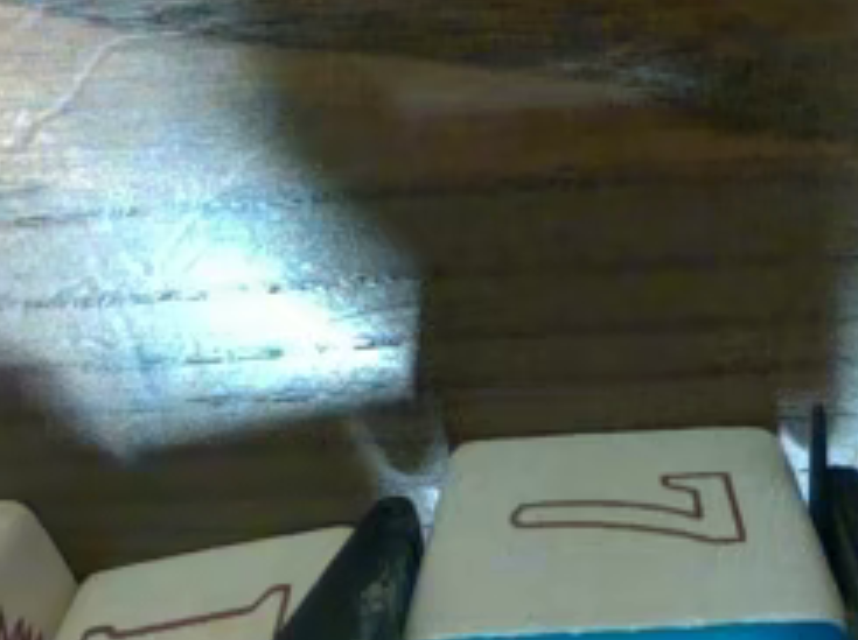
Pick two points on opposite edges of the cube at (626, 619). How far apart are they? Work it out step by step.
True size: about 2.9 cm
Endpoints: (411, 619), (842, 619)
Size in pixels = 842 - 411 = 431 px
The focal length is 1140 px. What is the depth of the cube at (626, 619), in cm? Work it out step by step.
Distance = focal length * true size / size in pixels = 1140 * 2.9 / 431 = 7.7 cm
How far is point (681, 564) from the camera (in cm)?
8.1
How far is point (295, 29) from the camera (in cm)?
8.5
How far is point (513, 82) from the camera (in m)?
0.087
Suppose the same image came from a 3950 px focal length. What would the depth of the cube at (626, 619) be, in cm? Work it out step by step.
Distance = focal length * true size / size in pixels = 3950 * 2.9 / 431 = 26.6 cm
